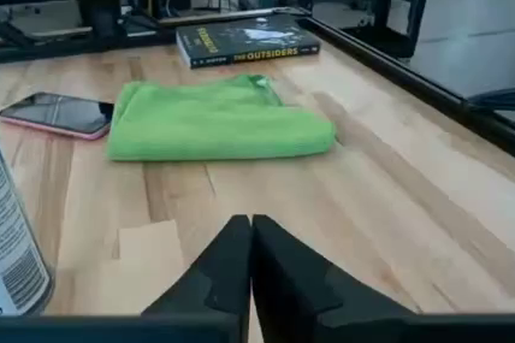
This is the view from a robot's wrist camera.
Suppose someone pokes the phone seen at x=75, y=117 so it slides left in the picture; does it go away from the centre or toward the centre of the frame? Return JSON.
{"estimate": "away from the centre"}
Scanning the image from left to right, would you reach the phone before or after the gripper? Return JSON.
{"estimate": "before"}
